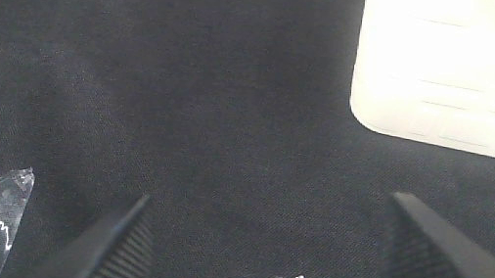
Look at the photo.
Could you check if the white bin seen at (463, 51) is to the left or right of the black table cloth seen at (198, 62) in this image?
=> Right.
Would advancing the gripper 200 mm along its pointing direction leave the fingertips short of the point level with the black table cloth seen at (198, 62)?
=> Yes.
